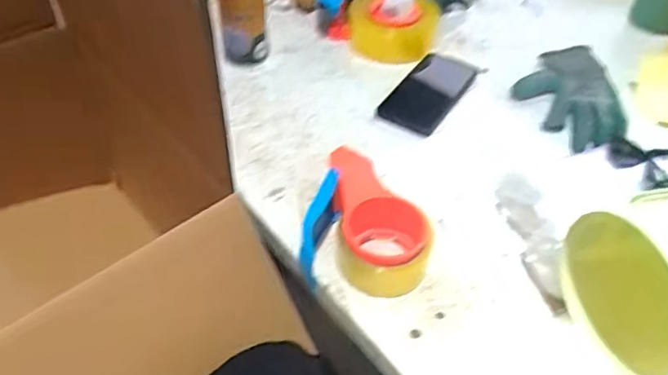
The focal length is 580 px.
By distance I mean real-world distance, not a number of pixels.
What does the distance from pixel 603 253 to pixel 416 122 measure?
0.292 meters

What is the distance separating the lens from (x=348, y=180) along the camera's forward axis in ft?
1.937

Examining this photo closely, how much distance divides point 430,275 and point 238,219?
0.647ft

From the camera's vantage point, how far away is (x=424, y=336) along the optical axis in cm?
52.9

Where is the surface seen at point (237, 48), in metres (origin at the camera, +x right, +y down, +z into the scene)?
(-0.126, -0.182, 0.754)

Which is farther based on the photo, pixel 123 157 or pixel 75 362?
pixel 123 157

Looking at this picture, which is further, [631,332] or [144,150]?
[144,150]

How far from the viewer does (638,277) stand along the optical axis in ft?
1.686

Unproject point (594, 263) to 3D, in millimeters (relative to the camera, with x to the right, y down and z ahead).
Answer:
(233, 68, 517)

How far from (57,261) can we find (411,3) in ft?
2.473

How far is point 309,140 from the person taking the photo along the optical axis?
70.5cm

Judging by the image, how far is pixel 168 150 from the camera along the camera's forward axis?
3.411 ft

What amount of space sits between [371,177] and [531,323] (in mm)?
208

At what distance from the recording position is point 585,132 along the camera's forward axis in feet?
2.345

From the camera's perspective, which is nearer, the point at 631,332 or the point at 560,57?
the point at 631,332

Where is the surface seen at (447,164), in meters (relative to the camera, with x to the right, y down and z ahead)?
(0.136, -0.028, 0.694)

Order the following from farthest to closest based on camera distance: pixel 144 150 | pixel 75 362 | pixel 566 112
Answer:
pixel 144 150, pixel 566 112, pixel 75 362

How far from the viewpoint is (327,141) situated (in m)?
0.703

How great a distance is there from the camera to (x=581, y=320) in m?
0.524

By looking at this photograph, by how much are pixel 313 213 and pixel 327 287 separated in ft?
0.240

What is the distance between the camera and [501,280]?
569 mm

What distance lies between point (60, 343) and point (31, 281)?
635mm

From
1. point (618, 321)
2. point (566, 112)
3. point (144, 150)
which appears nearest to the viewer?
point (618, 321)
